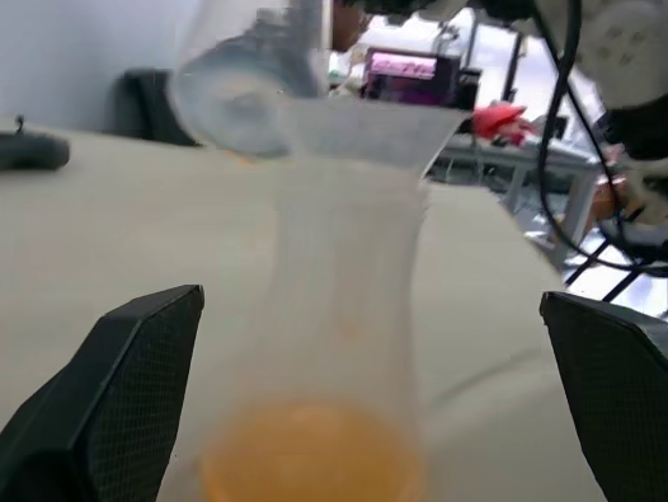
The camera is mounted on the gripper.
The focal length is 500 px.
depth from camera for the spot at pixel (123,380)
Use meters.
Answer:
about 0.063 meters
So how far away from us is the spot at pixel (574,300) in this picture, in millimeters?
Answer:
about 91 millimeters
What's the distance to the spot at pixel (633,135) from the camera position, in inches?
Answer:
about 11.4 inches
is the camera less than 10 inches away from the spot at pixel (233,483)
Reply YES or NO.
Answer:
YES
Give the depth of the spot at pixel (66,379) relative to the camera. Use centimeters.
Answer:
about 6.2 centimeters
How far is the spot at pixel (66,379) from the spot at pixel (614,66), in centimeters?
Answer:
about 29.5 centimeters
